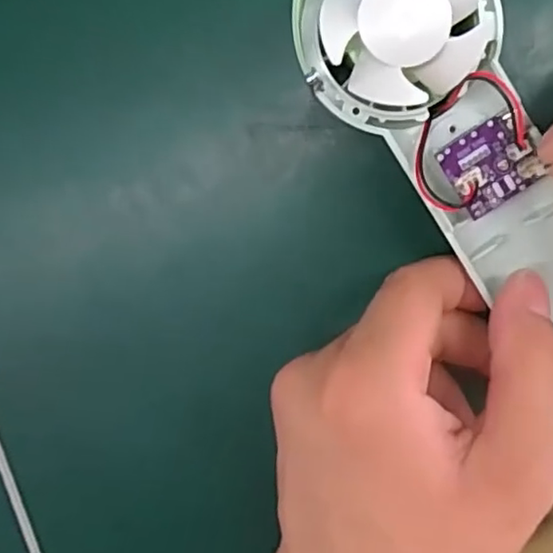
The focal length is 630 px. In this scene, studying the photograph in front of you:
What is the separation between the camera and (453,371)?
8.83 inches

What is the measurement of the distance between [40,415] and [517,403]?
18.7 cm

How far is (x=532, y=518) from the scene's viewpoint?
0.17 meters

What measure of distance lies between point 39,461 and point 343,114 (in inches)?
7.28

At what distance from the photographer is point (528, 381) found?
0.585 feet

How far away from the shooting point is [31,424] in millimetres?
265

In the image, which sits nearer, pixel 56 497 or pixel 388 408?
pixel 388 408

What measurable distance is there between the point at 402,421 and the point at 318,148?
0.343 ft

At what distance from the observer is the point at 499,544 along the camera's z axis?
17.4 centimetres

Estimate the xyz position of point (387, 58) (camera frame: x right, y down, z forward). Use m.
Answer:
(0.031, -0.061, 0.170)

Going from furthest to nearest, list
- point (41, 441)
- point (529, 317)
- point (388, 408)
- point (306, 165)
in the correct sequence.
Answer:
1. point (41, 441)
2. point (306, 165)
3. point (529, 317)
4. point (388, 408)

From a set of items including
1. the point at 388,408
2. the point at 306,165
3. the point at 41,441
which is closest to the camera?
the point at 388,408

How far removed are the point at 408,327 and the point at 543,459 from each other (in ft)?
0.17

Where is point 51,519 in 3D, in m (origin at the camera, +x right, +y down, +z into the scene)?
(-0.088, 0.095, 0.268)

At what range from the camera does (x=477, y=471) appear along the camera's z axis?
17.4 cm

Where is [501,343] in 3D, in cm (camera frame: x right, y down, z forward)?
(6.7, 2.0, 18.5)

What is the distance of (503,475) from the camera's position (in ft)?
0.57

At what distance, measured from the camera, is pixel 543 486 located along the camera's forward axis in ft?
0.58

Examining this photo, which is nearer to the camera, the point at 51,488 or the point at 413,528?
the point at 413,528

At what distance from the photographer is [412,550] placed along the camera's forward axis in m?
0.17

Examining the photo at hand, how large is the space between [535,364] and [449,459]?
37 millimetres

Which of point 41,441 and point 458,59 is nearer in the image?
point 458,59

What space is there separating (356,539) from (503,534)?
0.04 m
